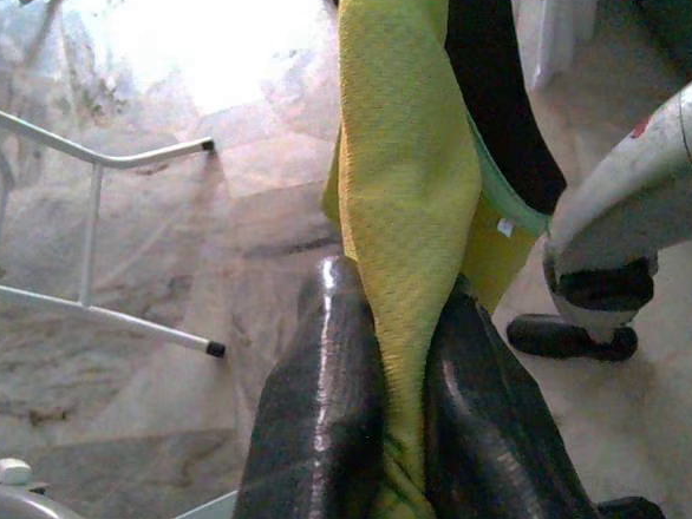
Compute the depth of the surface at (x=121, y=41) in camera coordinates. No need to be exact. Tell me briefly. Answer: Depth: 52 inches.
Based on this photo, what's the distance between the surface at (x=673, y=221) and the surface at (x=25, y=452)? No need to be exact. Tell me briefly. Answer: Roughly 41 inches.
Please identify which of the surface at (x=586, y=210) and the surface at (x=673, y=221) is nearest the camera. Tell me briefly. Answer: The surface at (x=673, y=221) sits closer.
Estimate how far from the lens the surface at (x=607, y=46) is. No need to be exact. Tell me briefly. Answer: Its depth is about 39 inches.
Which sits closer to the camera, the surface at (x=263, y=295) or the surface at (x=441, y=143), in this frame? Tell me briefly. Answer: That would be the surface at (x=441, y=143).
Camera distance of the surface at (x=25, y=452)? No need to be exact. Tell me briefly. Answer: I'd say 34 inches.
